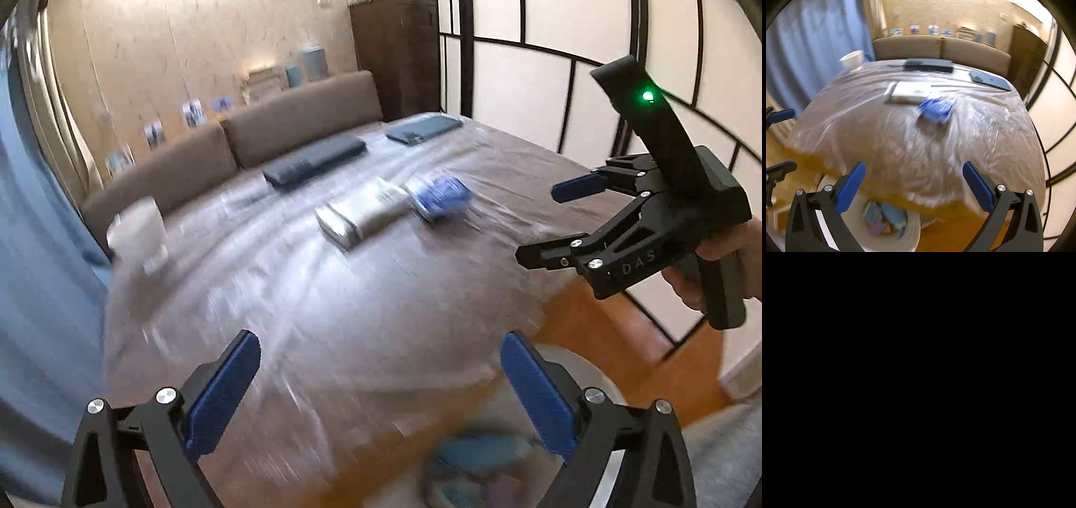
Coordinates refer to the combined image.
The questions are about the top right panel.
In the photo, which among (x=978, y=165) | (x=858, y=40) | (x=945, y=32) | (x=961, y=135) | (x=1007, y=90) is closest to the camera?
(x=978, y=165)

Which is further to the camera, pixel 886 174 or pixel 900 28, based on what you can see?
pixel 900 28

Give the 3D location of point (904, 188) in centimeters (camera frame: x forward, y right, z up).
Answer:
(15.1, -1.6, -7.9)

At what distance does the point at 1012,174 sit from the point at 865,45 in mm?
1788

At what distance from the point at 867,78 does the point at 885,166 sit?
281 mm

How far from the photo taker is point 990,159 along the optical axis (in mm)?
165

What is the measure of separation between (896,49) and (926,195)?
1653 millimetres

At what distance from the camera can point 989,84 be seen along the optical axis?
28.3 cm

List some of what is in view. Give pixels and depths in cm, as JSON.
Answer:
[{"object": "white cup", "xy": [852, 58], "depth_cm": 31.1}, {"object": "dark flat case", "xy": [928, 63], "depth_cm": 32.8}, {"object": "brown sofa", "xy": [940, 48], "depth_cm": 121.4}, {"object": "blue packet", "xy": [936, 108], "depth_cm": 19.5}, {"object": "phone", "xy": [989, 80], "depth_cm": 29.3}, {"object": "white box", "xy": [909, 91], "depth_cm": 24.3}]

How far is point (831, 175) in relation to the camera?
0.161m

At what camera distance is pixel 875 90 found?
0.922 feet

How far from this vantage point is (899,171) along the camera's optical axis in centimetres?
16.5

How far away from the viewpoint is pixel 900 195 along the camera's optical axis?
0.145m

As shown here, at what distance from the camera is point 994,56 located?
1017 millimetres

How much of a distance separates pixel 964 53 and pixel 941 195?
5.051 ft

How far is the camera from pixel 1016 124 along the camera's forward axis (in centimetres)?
20.2

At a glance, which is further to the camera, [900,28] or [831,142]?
[900,28]

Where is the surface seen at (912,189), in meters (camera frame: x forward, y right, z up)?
(0.150, -0.004, -0.080)
